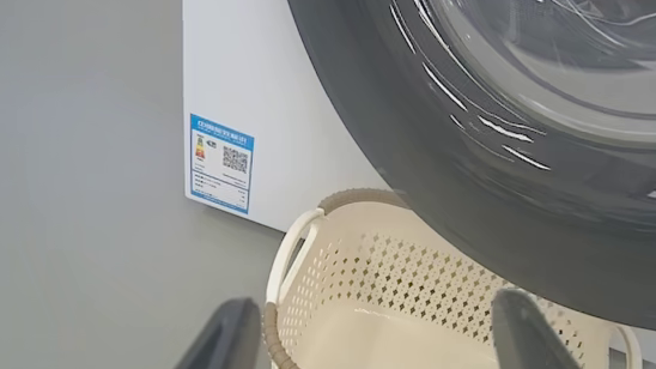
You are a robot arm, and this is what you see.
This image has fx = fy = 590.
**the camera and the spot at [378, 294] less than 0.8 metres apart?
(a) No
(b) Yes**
(b)

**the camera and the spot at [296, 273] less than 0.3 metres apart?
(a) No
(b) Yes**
(a)

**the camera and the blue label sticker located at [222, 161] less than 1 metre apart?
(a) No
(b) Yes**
(b)

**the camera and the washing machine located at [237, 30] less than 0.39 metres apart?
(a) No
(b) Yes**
(a)

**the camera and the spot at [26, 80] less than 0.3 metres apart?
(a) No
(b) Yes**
(a)

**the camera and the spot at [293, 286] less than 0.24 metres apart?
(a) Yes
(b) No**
(b)

